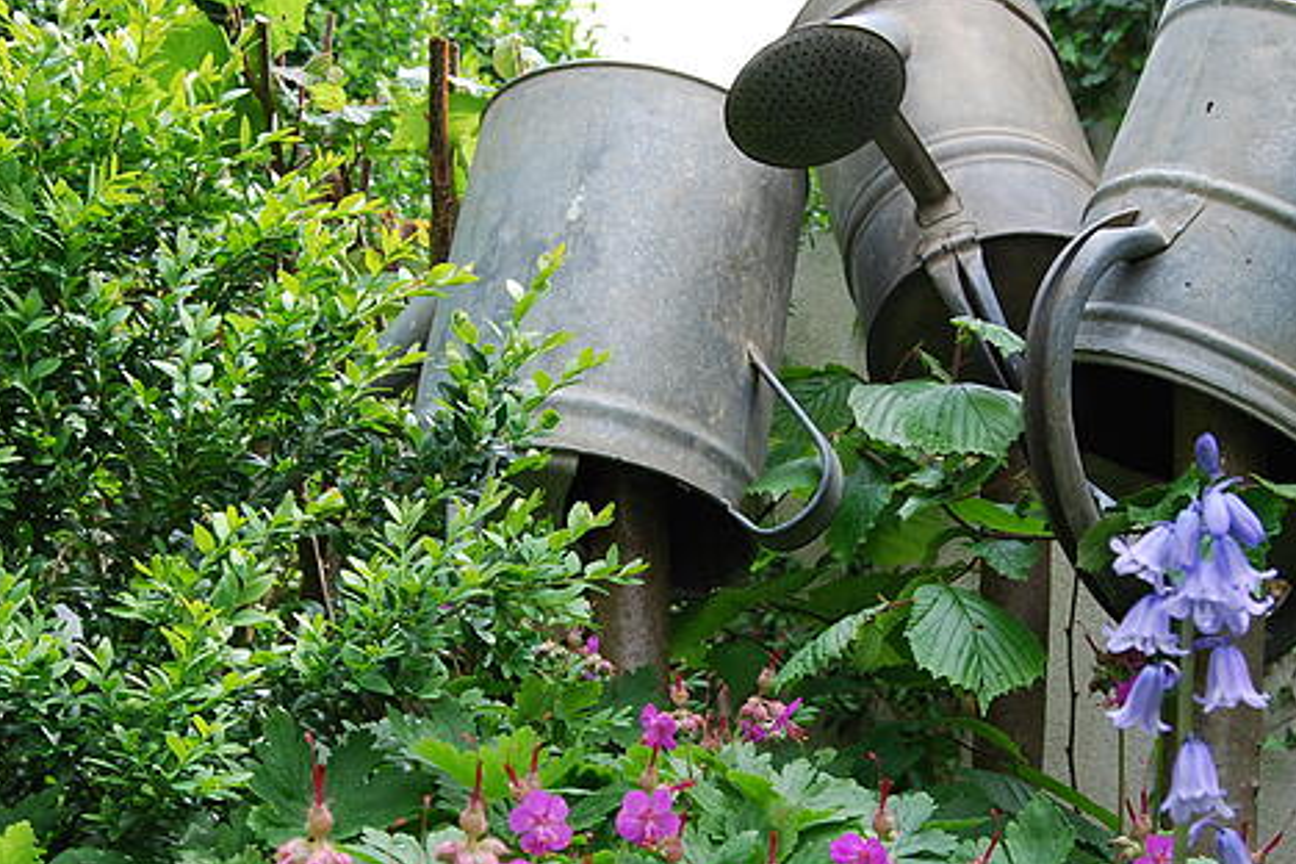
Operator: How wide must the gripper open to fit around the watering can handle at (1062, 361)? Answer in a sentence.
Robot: A gripper closing on the watering can handle at (1062, 361) needs an opening of about 0.03 metres.
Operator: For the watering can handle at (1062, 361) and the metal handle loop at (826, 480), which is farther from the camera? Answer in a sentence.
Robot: Comparing the metal handle loop at (826, 480) and the watering can handle at (1062, 361), the more distant object is the metal handle loop.
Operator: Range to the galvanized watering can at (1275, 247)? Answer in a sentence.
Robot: Measured from the camera, the galvanized watering can at (1275, 247) is 1.46 metres away.
